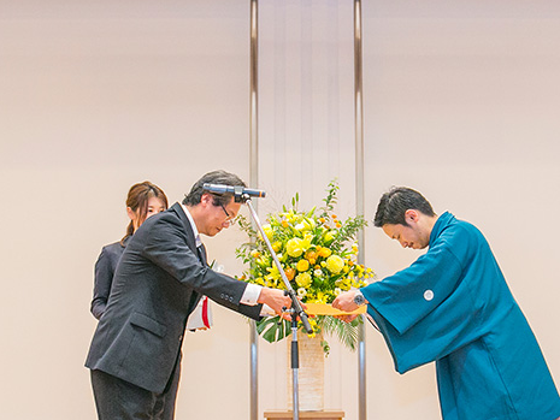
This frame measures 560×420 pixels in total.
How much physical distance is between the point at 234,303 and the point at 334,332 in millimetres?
2536

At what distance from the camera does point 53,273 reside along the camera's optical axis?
581 centimetres

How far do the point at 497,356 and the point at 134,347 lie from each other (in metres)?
1.24

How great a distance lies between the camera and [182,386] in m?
5.64

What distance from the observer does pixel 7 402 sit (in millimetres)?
5707

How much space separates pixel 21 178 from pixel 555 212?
3.53 meters

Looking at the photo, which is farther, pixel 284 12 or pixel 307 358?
pixel 284 12

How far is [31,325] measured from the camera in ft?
18.9

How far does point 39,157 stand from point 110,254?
204 cm

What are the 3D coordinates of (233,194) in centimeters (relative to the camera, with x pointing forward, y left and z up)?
(277, 15, 5)

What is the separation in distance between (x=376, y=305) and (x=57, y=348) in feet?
11.0

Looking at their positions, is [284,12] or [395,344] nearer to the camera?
[395,344]

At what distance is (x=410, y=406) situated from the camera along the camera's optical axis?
5563mm

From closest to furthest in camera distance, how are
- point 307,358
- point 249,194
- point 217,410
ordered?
point 249,194, point 307,358, point 217,410

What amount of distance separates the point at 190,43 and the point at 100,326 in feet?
10.7

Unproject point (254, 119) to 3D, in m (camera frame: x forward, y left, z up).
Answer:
(5.78, 0.16, 0.58)

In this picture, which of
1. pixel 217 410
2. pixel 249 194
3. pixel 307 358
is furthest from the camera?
pixel 217 410

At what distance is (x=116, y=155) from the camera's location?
19.3 ft

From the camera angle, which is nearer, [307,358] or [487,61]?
[307,358]

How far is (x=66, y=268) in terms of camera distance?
5811mm

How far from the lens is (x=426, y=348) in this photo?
9.65ft

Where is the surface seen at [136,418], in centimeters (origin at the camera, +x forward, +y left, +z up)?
(300, 49, -71)

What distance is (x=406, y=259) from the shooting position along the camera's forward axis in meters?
5.71
